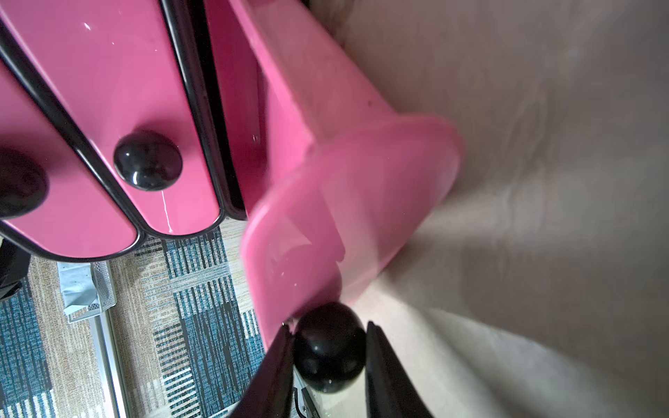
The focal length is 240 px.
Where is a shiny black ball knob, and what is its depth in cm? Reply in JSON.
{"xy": [147, 157], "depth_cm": 12.5}
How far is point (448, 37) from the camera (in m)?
0.059
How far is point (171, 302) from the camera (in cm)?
63.1
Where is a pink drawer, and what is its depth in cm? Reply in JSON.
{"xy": [96, 47], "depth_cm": 9.7}
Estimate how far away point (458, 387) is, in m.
0.088
